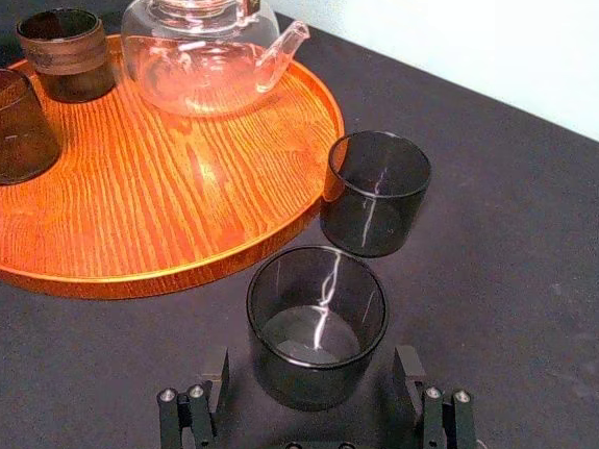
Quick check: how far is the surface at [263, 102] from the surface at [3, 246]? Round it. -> 24 centimetres
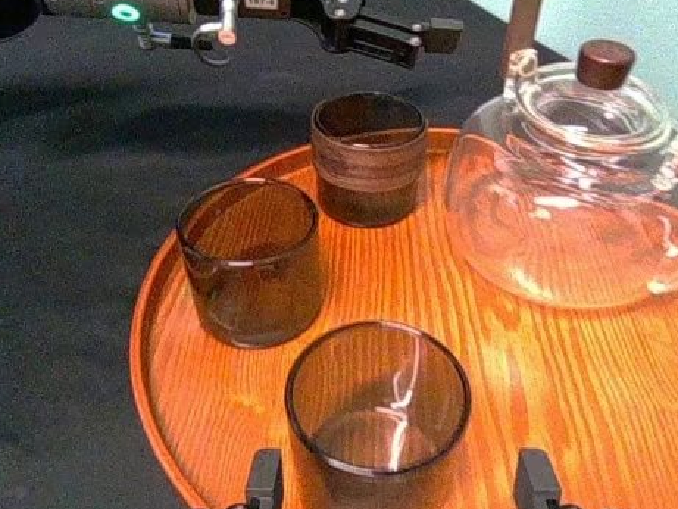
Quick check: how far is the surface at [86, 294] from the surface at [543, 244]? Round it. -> 25 centimetres
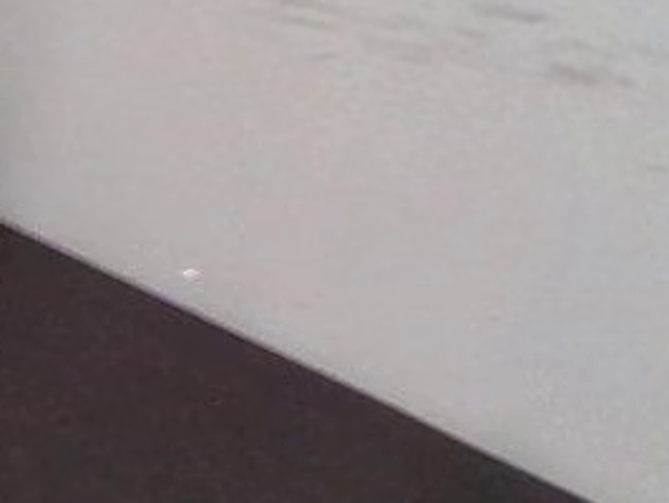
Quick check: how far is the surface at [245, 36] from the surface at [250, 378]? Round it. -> 15 centimetres
